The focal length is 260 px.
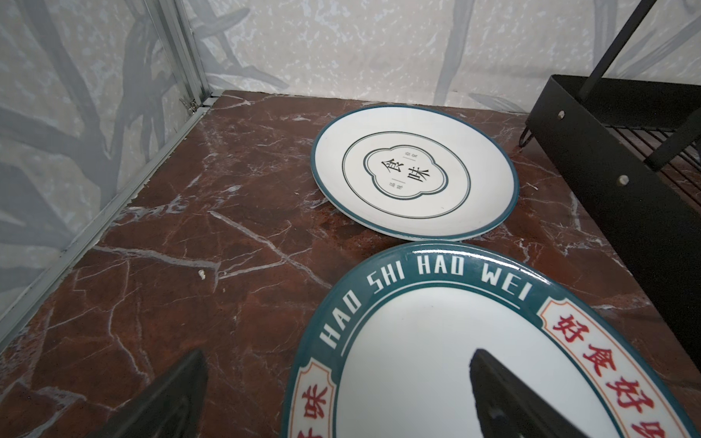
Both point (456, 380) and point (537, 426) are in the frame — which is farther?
point (456, 380)

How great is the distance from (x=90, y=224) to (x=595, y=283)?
1.588 feet

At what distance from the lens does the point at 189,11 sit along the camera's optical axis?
352 millimetres

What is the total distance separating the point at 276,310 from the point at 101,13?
0.358m

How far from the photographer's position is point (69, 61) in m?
0.245

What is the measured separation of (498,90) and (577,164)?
0.219 meters

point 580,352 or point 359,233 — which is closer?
point 580,352

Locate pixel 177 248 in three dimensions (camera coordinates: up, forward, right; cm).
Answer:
(-2.2, 20.7, -14.1)

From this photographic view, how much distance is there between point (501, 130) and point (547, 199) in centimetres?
12.1

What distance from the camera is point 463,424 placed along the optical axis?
0.142 m

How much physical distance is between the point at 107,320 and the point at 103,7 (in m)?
0.316

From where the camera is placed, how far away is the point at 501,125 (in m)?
0.360

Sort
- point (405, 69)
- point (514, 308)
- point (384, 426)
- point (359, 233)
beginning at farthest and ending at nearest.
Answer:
point (405, 69) → point (359, 233) → point (514, 308) → point (384, 426)

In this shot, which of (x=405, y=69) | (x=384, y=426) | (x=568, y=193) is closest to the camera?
(x=384, y=426)

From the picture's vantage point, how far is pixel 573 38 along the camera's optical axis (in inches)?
14.07

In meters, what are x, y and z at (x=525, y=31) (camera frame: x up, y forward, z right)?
(0.235, 0.355, 0.234)

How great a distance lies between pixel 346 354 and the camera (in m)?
0.154

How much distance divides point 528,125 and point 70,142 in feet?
1.633

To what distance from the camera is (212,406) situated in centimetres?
14.3

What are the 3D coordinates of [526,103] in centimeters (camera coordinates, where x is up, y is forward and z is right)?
(17.0, 41.5, 27.4)

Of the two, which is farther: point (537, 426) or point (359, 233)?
point (359, 233)

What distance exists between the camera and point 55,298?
17.5 cm

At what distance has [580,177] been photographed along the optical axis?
0.772 ft
